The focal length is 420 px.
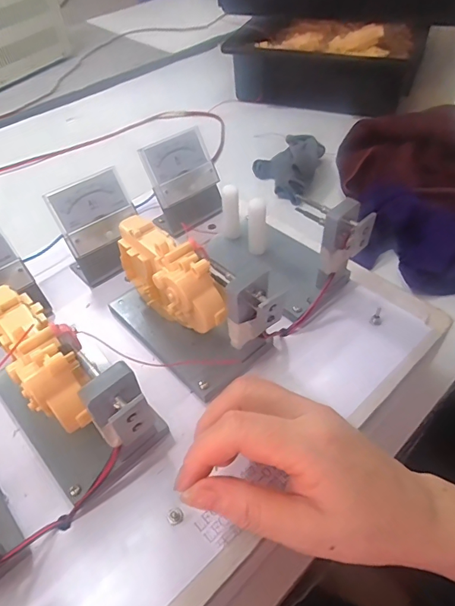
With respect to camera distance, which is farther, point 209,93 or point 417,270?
point 209,93

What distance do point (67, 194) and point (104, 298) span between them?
0.089 meters

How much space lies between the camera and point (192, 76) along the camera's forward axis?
2.489ft

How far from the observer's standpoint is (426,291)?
0.439m

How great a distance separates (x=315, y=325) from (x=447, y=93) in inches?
28.97

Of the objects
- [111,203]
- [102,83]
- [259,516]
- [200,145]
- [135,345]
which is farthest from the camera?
[102,83]

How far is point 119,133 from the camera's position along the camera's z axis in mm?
720

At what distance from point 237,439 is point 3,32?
3.133 feet

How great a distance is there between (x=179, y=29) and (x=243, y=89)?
1.402 feet

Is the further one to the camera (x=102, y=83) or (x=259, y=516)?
(x=102, y=83)

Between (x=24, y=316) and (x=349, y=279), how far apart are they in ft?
0.831

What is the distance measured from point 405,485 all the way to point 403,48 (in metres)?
0.788

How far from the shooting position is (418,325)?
1.070 feet

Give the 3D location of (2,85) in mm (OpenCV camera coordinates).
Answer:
(-444, -431, 828)

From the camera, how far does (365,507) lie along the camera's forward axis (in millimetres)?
197

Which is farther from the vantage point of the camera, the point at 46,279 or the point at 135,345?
the point at 46,279

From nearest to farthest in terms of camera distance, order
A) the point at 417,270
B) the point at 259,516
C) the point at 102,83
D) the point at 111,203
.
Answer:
the point at 259,516
the point at 111,203
the point at 417,270
the point at 102,83

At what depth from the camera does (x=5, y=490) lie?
10.03 inches

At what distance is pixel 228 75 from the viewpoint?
75.2 cm

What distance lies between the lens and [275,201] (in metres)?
0.561

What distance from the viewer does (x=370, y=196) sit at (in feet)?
1.679

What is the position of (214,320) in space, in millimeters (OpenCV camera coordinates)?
(-9, 11, 269)

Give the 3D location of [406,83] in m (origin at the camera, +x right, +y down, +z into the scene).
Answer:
(0.299, -0.366, 0.699)
